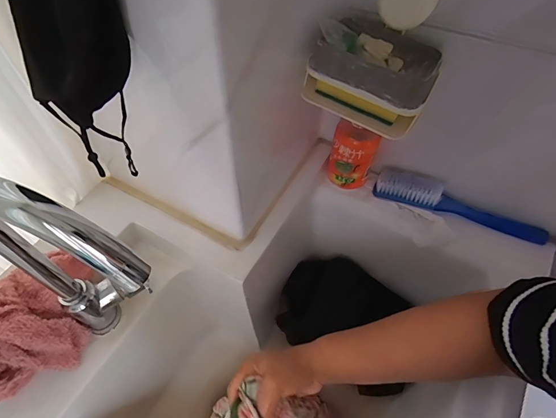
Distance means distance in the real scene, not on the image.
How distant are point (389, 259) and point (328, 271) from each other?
11.2 centimetres

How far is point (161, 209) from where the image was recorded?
1.694 feet

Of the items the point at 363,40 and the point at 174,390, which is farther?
the point at 174,390

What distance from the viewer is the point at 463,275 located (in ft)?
1.714

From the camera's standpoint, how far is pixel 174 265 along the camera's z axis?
1.683 ft

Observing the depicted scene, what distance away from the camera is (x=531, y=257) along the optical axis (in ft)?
1.659

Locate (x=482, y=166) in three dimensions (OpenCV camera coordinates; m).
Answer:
(0.271, -0.056, 0.496)

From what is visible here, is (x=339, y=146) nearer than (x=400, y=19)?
No

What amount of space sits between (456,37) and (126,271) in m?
0.410

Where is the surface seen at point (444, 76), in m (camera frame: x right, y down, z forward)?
(0.191, -0.153, 0.431)

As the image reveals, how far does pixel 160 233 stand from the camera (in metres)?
0.490

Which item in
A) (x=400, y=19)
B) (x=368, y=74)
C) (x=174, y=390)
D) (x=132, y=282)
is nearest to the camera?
(x=132, y=282)

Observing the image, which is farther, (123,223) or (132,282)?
(123,223)

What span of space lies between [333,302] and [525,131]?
368mm

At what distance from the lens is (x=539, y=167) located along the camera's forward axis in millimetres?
464

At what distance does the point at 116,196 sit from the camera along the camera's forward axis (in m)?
0.527

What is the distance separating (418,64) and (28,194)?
0.395 m

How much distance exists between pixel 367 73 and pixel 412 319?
259 millimetres

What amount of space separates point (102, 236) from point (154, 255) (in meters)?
0.331

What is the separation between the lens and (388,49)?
1.339 ft

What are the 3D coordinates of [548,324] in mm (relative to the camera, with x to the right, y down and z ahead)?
(215, 93, 295)

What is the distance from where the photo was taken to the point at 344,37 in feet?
1.274

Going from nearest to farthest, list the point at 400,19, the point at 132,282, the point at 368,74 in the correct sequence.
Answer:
the point at 132,282
the point at 368,74
the point at 400,19
